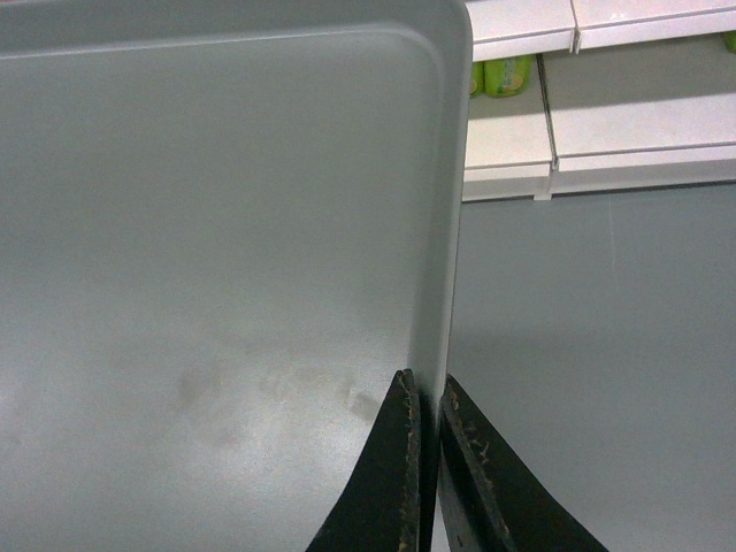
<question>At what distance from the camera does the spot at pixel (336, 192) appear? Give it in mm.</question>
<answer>131</answer>
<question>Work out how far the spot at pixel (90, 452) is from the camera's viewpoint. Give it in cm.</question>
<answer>11.1</answer>
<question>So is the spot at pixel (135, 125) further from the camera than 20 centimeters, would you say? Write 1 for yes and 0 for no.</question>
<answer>0</answer>
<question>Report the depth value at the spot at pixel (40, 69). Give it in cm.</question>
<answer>18.0</answer>
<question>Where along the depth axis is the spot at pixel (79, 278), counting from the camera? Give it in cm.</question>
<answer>13.2</answer>
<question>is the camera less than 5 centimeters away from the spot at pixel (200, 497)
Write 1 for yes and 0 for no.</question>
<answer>0</answer>
